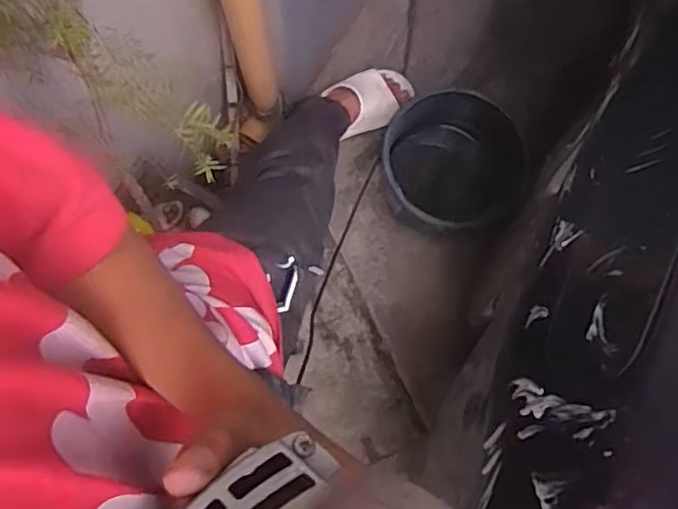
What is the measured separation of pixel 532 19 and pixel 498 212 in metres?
0.48

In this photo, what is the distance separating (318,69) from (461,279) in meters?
0.51

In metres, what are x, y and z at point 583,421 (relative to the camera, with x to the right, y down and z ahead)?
(0.198, 0.135, 0.512)

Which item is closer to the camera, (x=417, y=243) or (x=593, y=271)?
(x=593, y=271)

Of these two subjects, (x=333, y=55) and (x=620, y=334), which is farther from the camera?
(x=333, y=55)

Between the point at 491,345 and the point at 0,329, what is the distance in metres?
0.66

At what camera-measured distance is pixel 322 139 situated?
1008 millimetres

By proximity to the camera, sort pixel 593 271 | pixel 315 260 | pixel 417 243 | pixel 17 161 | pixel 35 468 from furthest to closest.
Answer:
pixel 417 243, pixel 315 260, pixel 593 271, pixel 17 161, pixel 35 468

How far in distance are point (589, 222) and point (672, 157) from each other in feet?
0.32

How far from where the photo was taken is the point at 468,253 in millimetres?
1233

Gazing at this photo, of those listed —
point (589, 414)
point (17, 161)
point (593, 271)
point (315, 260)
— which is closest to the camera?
point (17, 161)

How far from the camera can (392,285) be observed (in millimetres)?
1284

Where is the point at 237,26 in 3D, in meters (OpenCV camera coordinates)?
(-0.146, -0.327, 0.905)

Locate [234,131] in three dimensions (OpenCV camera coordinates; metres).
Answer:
(-0.202, -0.236, 1.215)

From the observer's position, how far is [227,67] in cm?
109.5

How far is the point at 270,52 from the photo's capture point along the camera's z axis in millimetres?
971

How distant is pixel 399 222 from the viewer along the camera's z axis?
1285mm

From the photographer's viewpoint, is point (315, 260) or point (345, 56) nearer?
point (315, 260)

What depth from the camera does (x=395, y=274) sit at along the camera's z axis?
1.29 m

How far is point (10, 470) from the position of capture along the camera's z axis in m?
0.26

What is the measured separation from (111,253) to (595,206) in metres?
0.47

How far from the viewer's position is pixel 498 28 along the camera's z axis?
1.37 meters

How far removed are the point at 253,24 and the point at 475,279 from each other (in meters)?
0.61
